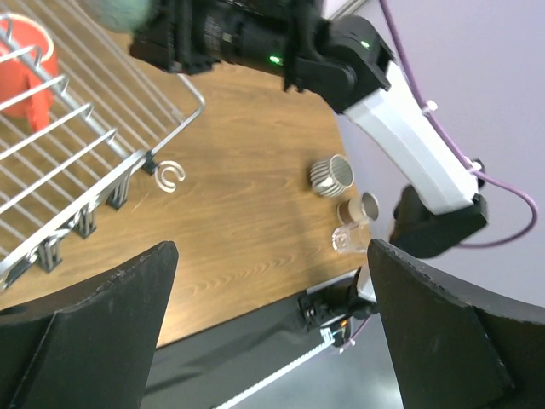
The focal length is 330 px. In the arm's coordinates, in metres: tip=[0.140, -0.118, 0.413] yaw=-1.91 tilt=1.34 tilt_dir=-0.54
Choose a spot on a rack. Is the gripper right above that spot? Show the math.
Rack: at (85, 170)
Spot straight below the gripper: (81, 309)
Offset right in the image: about -0.034 m
Offset up in the image: about 0.190 m
Image right, in the arm's axes = (cos(yaw), sin(yaw)) = (cos(-1.91), sin(-1.91)) = (-0.333, -0.943)
Image up, in the arm's axes = (-sin(yaw), cos(yaw)) = (0.943, -0.333)
Move = offset right * image right + offset up * image up = -0.034 * (-0.333, -0.943) + 0.190 * (0.943, -0.333) = (0.190, -0.031) m
New position = tip + move = (0.140, -0.118) + (0.190, -0.031) = (0.330, -0.149) m
Length of the move = sqrt(0.190^2 + (-0.031)^2) = 0.193 m
Lined up (within 0.02 m)? 0.193 >= 0.02, so no
